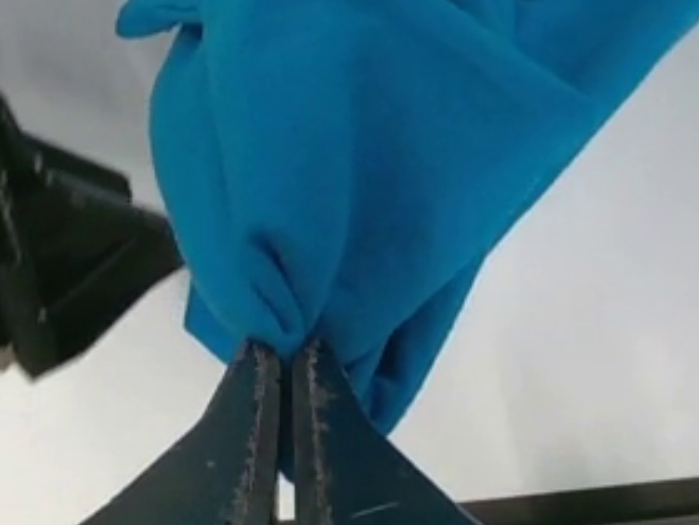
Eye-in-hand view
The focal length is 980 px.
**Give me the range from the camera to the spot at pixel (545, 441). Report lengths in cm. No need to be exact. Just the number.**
45

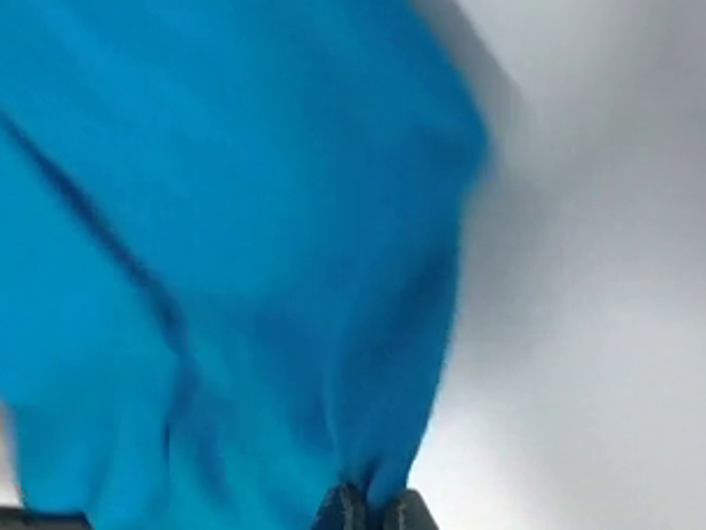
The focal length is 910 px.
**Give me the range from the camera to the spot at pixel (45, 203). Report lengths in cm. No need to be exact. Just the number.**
26

